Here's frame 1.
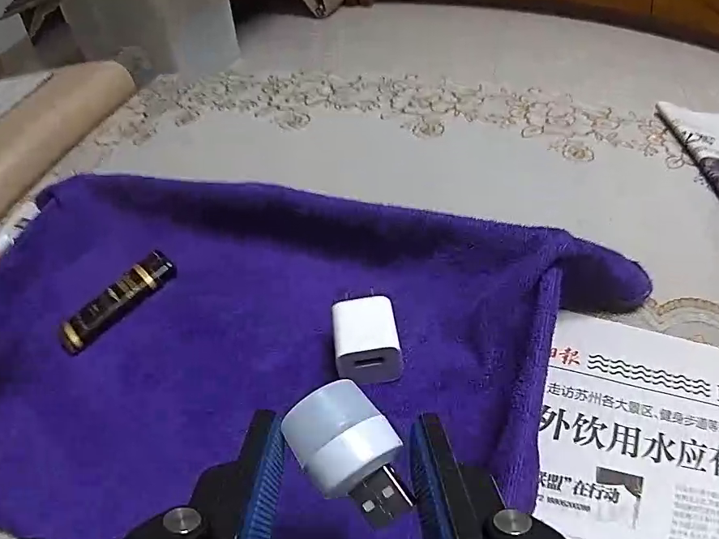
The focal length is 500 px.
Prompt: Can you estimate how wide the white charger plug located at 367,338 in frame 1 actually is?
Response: 1.0 inches

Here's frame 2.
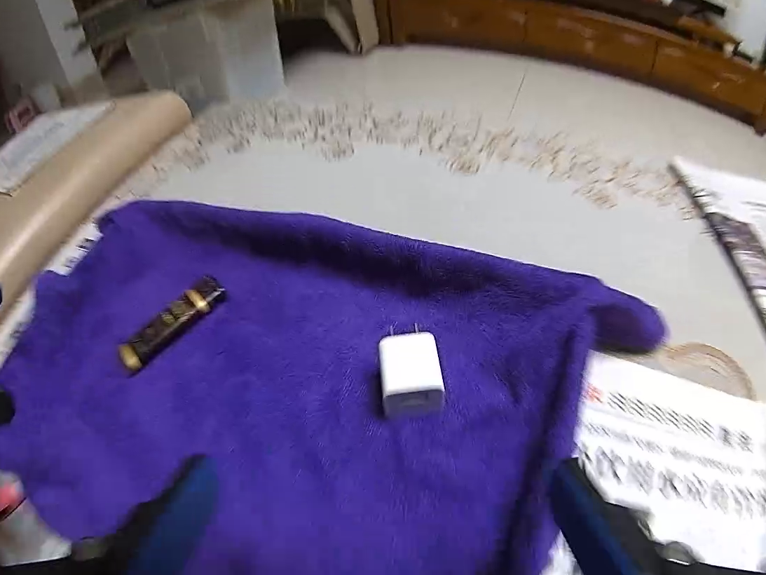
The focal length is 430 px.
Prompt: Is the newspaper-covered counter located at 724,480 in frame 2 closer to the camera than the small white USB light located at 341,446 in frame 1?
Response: Nope

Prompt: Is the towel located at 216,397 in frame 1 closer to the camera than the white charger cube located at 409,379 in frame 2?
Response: Nope

